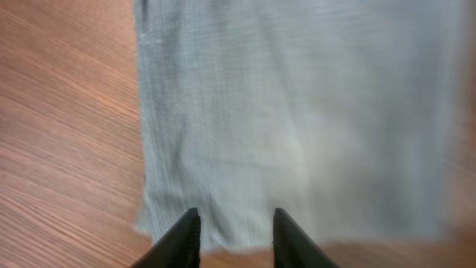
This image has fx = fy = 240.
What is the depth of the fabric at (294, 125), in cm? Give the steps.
Real size ≈ 27.3 cm
Edges: (141, 125), (451, 125)
Apparent size = 451 - 141 = 310 px
Distance from the camera = focal length · real size / apparent size = 240 · 27.3 / 310 = 21.1 cm
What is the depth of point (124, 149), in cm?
22.0
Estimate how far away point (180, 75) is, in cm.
20.5
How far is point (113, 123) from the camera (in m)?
0.215
